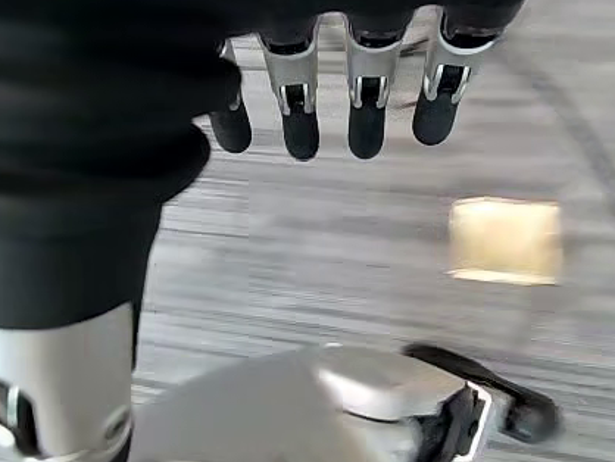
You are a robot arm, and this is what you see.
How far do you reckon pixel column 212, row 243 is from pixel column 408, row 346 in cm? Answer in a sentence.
Between pixel column 212, row 243 and pixel column 408, row 346, the distance is 29.4 cm.
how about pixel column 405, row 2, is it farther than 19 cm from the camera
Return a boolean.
false
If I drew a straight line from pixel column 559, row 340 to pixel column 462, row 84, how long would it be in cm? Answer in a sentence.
Measured point to point, pixel column 559, row 340 and pixel column 462, row 84 are 49.7 cm apart.
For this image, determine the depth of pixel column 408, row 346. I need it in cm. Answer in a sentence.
The distance from the camera to pixel column 408, row 346 comes out to 56.7 cm.
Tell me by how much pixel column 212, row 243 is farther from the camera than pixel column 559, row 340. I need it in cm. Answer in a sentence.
The camera's distance to pixel column 212, row 243 is greater than its distance to pixel column 559, row 340 by 9.2 cm.
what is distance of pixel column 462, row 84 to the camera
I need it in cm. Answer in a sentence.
The camera is separated from pixel column 462, row 84 by 15.9 cm.
